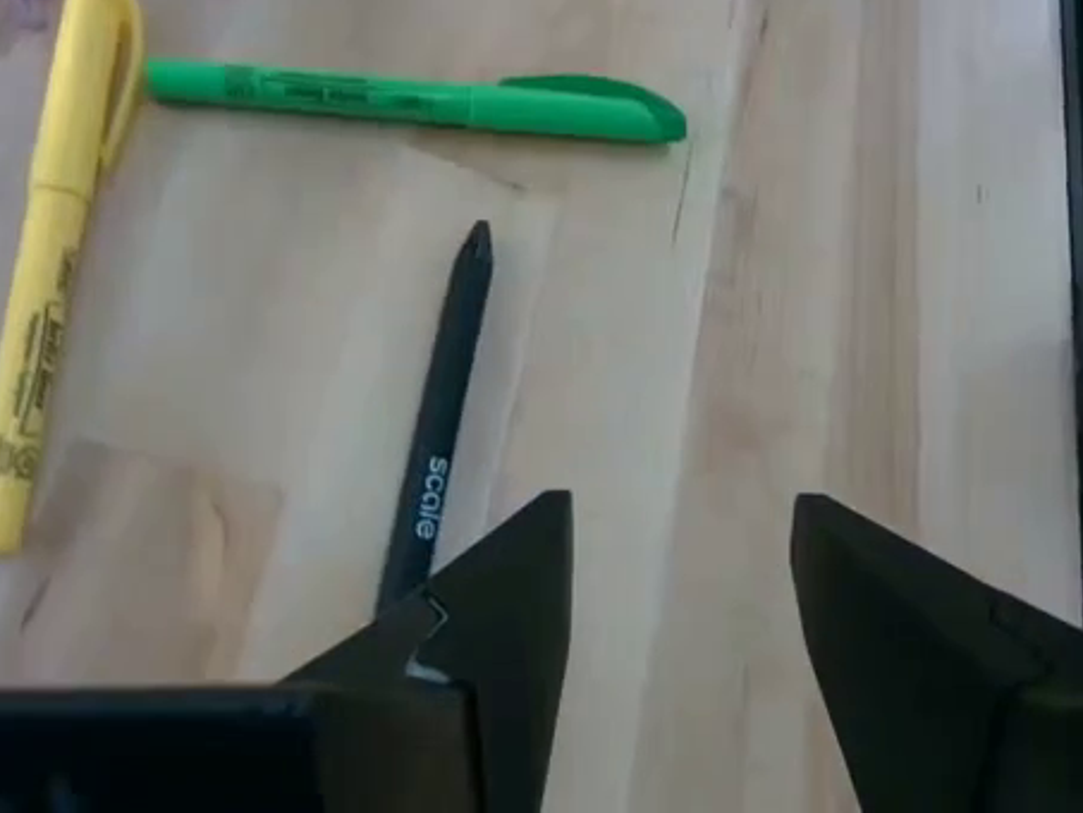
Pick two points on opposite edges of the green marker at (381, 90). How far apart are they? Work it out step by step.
Actual size ≈ 13.7 cm
Endpoints: (145, 71), (684, 116)
Size in pixels = √((684 − 145)² + (116 − 71)²) = 541 px
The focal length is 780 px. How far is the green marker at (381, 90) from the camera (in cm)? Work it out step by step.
Depth = focal length × actual size / size in pixels = 780 × 13.7 / 541 = 19.8 cm
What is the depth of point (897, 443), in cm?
23.3
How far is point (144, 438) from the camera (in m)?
0.161
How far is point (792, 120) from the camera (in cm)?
25.4
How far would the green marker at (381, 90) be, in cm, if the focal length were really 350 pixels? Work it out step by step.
Depth = focal length × actual size / size in pixels = 350 × 13.7 / 541 = 8.9 cm
